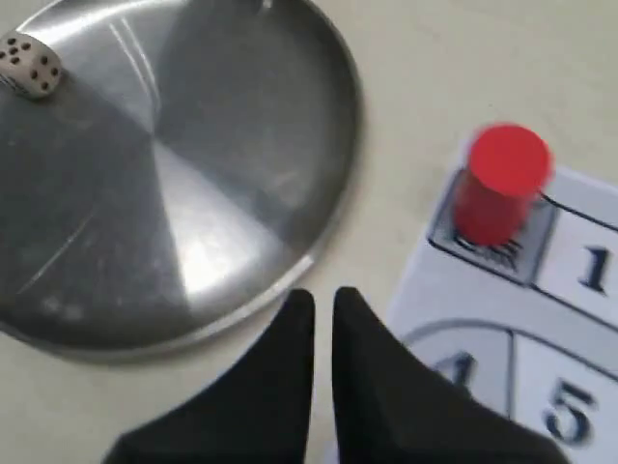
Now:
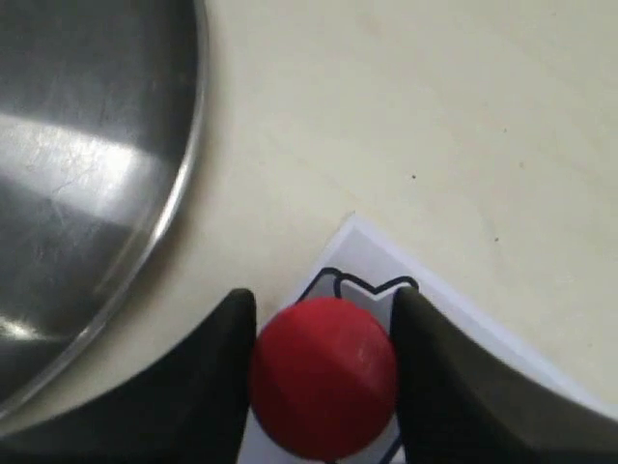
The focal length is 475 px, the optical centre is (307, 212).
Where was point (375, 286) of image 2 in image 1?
hidden
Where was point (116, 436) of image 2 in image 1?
on the gripper
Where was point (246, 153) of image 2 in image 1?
[390, 119]
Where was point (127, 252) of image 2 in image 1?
[339, 178]
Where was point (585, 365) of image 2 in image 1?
out of view
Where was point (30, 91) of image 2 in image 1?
[253, 112]
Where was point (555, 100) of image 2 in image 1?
[572, 53]
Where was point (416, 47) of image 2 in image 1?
[477, 44]
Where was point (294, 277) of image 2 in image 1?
[441, 179]
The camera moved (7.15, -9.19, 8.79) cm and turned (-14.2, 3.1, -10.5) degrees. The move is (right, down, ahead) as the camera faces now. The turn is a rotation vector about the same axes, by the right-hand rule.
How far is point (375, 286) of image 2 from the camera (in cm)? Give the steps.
In image 1: hidden, so can't triangulate
Depth ≈ 16.3 cm
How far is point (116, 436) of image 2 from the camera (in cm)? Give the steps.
In image 1: it moves with the camera, so can't triangulate
Depth ≈ 5.4 cm
